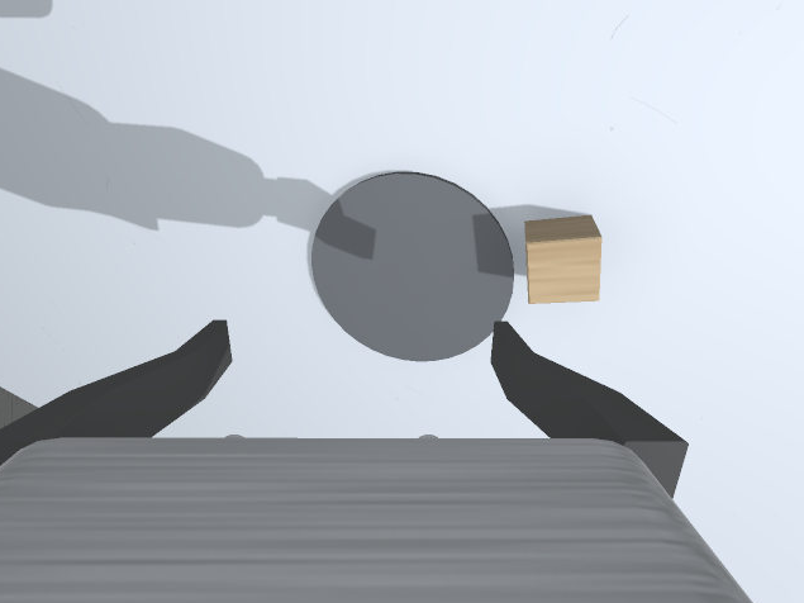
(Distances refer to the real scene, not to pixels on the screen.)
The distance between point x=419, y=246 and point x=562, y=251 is 0.067 m.
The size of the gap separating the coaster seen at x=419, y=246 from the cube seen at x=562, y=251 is 0.006 m.
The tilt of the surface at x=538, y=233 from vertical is 0°.
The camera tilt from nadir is 32°.
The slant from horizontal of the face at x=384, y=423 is 0°.
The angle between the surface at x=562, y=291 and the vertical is 90°.
